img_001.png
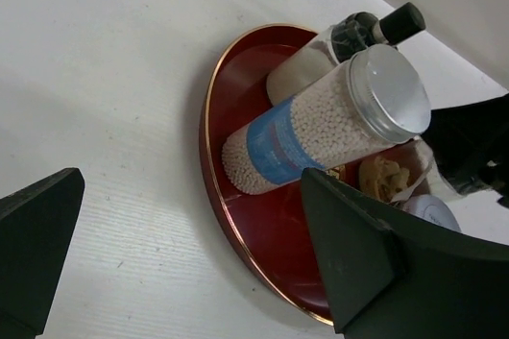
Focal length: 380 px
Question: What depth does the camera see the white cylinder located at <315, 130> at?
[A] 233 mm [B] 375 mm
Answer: A

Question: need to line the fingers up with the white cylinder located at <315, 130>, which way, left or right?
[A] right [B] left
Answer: A

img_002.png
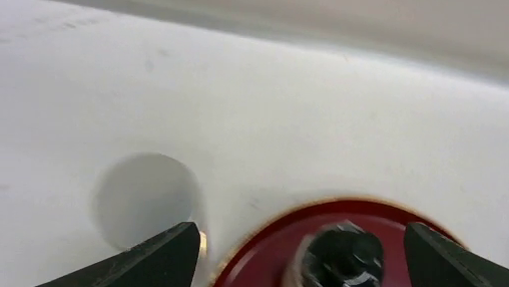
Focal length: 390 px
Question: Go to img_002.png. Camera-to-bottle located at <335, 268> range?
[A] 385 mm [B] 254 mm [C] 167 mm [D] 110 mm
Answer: B

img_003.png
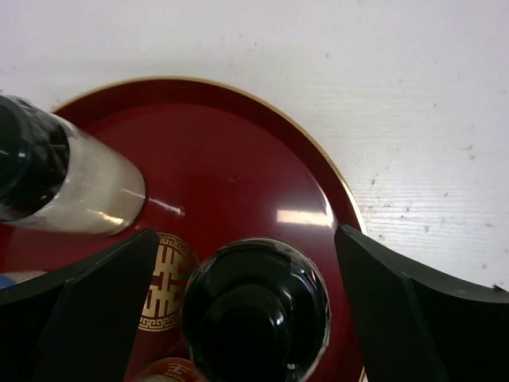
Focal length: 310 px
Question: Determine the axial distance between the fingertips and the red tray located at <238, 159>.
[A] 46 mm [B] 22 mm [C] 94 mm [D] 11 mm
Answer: C

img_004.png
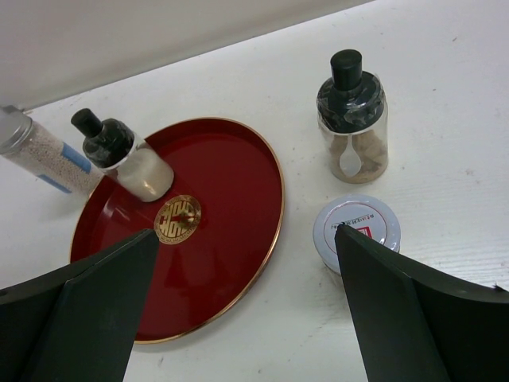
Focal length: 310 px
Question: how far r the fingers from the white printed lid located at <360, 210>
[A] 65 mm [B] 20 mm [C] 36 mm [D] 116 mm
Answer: D

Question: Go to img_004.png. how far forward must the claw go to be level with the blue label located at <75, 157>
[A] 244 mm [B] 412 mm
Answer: A

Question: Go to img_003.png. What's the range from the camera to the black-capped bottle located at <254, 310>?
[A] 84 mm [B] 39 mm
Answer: A

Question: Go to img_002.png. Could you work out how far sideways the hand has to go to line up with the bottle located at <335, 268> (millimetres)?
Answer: Right by 20 mm.

